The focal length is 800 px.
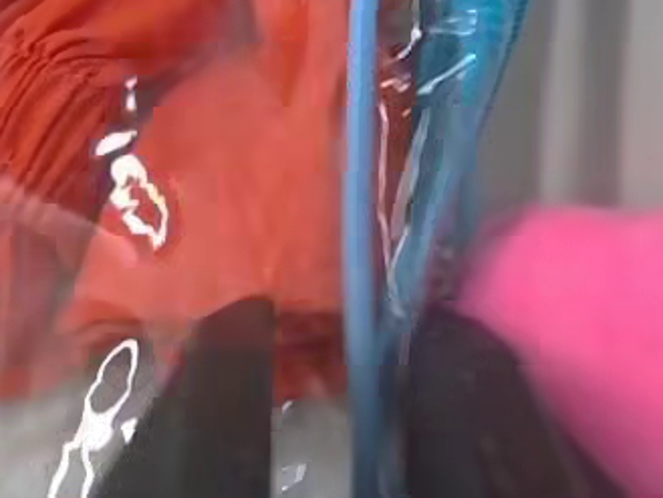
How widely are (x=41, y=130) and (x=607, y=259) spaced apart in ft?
0.288

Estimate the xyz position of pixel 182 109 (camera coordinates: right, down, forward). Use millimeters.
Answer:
(-23, -22, 124)

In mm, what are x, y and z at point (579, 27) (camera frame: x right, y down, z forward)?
(36, -32, 118)

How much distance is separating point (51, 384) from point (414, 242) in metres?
0.073

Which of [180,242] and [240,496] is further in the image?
[180,242]

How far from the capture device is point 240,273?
10.8 centimetres

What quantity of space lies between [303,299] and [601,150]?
46 millimetres

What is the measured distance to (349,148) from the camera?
0.331 feet

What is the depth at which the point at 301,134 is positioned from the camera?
0.108 meters

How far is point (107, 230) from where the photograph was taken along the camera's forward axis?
125 mm

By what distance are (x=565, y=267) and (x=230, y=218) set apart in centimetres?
4.6

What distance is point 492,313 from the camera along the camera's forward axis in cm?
9.7

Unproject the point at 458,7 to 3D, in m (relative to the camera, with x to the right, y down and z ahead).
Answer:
(0.017, -0.032, 0.107)

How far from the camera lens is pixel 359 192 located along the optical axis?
0.321 feet

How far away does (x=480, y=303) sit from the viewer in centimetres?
9.9

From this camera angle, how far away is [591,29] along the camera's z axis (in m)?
0.117

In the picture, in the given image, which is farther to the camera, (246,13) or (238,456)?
(246,13)

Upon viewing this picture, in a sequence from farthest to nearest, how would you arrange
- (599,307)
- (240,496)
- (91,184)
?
(91,184), (599,307), (240,496)

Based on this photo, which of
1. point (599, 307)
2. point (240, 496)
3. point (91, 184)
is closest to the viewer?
point (240, 496)

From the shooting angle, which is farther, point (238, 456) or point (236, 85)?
point (236, 85)

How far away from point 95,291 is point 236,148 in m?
0.032

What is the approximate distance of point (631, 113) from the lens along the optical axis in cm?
11.1

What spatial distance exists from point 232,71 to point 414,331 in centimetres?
5.2
